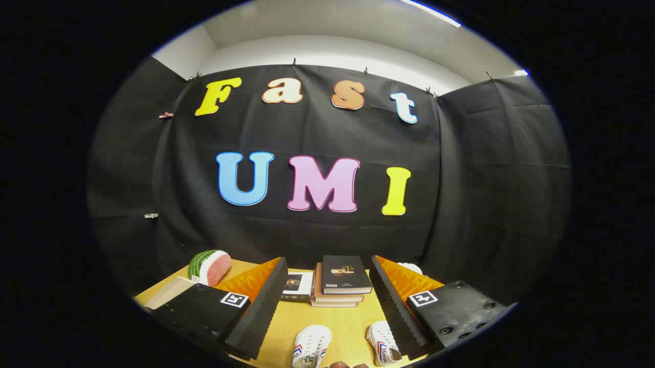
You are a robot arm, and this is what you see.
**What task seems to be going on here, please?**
Handling objects on a table with a gripper

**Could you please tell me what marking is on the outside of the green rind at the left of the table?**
Dark and light green stripes

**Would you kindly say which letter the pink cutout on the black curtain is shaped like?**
The letter M

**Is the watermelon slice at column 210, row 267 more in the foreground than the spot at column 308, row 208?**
Yes.

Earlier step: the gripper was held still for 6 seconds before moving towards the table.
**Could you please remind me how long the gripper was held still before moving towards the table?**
The gripper was held still for 6 seconds.

